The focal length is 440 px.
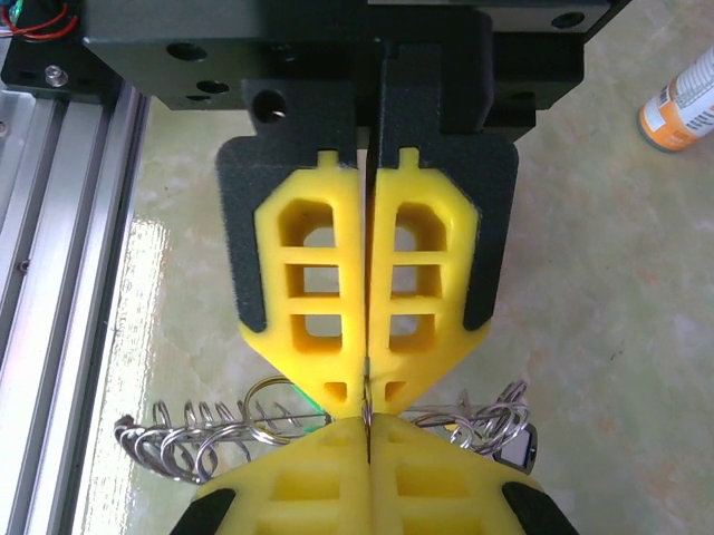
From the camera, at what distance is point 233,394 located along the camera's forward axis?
0.254 meters

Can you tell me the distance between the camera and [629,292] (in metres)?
0.325

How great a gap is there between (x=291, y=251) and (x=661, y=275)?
35.1 cm

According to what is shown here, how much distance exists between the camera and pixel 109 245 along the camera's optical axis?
271mm

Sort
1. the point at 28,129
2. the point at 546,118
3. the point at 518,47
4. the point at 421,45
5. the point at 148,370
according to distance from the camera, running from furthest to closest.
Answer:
the point at 546,118, the point at 28,129, the point at 148,370, the point at 518,47, the point at 421,45

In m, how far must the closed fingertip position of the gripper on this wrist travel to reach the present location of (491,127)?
0.088

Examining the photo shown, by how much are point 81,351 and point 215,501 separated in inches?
9.30

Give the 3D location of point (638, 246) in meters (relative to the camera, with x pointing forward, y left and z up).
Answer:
(0.340, -0.220, 0.017)

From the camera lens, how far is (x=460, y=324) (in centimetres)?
9.2

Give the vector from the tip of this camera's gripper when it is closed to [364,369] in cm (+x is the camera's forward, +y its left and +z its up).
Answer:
(0.2, 0.1, 1.4)

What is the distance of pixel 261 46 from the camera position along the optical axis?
0.243 ft

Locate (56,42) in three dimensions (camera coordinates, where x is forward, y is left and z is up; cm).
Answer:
(29.7, 21.0, 15.6)

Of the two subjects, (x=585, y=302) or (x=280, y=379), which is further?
(x=585, y=302)

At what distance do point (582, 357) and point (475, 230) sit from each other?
26.3 cm

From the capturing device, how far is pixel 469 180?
81 mm

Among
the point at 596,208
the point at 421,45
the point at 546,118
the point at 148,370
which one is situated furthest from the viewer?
the point at 546,118

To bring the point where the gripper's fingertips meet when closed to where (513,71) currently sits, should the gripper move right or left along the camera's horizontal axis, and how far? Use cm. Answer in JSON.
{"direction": "right", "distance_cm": 3.3}

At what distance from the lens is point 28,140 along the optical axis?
28.3 centimetres

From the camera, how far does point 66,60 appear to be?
0.294 meters

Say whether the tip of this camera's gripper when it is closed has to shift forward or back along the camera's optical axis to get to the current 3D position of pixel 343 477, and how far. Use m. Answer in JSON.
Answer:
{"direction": "back", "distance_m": 0.026}

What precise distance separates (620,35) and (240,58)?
1.565 feet

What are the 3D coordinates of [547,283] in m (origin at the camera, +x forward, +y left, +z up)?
(0.315, -0.136, -0.011)

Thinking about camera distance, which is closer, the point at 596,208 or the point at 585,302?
the point at 585,302

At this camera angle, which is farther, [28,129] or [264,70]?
[28,129]

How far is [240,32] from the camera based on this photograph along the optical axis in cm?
7.2

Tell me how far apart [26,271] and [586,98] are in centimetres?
44.9

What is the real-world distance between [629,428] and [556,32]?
0.950 ft
